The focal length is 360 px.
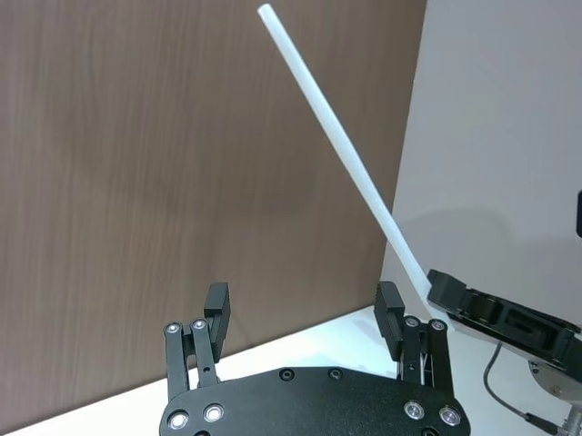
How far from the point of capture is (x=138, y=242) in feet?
1.229

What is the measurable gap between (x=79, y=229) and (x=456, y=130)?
0.676 meters

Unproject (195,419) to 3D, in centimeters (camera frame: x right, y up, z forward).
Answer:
(-3.1, -6.6, 11.7)

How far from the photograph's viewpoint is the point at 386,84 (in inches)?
28.02

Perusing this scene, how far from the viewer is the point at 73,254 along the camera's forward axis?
0.328 m

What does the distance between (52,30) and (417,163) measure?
67.1cm

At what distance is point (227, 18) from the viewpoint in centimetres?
40.4

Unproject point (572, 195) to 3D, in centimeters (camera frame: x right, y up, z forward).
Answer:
(45.0, 3.9, 56.4)

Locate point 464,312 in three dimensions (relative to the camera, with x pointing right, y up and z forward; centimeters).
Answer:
(10.2, -5.4, 20.8)

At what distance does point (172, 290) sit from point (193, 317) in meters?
0.054

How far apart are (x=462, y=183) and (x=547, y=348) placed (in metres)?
0.568

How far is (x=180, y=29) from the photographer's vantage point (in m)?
0.363

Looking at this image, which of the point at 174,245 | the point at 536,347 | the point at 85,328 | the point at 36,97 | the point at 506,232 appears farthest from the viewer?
the point at 506,232

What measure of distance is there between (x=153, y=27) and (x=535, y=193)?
62.9cm

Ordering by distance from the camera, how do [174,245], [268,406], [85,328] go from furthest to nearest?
[174,245]
[85,328]
[268,406]

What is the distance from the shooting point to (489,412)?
50.9 cm

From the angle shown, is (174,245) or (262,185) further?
(262,185)

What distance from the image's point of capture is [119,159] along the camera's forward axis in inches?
13.48

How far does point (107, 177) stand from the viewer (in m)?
0.338

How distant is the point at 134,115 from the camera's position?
0.345m

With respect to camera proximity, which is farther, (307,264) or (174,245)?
(307,264)

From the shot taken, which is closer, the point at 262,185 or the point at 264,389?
the point at 264,389

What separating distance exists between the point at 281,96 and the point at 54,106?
28.1cm
